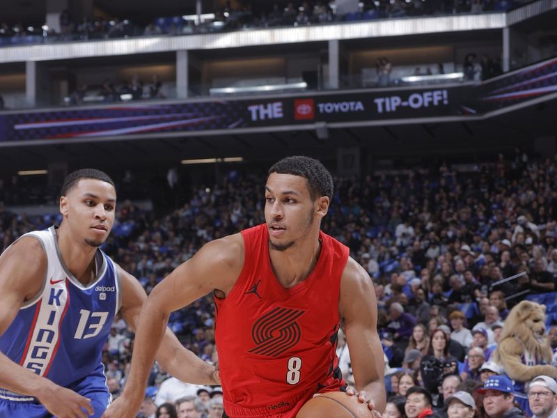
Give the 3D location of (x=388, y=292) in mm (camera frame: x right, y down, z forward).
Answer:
(2145, 1627, 15414)

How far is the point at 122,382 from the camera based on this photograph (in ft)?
47.6

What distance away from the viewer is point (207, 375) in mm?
4766

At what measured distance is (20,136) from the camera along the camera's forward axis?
27906 millimetres

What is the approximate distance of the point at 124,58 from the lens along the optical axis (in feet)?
102

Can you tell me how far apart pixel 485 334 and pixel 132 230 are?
57.2 ft

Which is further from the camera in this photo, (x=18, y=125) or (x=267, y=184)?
(x=18, y=125)

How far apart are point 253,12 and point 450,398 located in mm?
25968

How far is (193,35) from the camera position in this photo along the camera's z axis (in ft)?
95.6

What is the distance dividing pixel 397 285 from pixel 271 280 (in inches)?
421

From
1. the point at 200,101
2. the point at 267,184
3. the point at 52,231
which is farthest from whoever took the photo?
the point at 200,101

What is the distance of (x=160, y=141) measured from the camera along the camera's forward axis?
94.3 feet

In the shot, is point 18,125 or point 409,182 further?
point 18,125

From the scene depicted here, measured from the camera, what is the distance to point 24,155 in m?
30.8

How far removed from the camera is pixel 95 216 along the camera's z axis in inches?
193

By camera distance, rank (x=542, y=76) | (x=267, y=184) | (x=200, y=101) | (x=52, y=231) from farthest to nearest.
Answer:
(x=200, y=101) → (x=542, y=76) → (x=52, y=231) → (x=267, y=184)

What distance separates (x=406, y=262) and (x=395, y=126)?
10.1 m

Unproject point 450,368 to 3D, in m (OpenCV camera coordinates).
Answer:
(1.99, 1.84, 9.10)

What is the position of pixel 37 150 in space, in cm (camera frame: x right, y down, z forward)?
(-920, -222, 3014)

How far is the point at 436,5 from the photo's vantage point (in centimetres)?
2661

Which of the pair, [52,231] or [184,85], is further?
[184,85]

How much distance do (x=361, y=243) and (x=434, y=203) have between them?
2.76m

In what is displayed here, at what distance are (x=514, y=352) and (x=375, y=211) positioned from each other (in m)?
14.3
